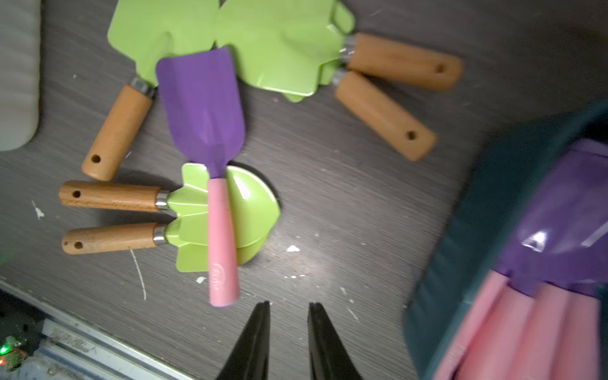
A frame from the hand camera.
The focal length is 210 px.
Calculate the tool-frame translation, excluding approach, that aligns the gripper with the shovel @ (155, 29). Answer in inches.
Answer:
It's 4.7 in left and 4.8 in up.
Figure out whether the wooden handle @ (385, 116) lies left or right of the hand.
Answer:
The answer is right.
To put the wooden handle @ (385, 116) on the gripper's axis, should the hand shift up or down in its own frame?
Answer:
Move the gripper up.
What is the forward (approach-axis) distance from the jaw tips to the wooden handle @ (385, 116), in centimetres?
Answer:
About 9.8 cm along the axis.
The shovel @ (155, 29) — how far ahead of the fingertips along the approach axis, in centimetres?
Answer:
Looks like 15.4 cm.
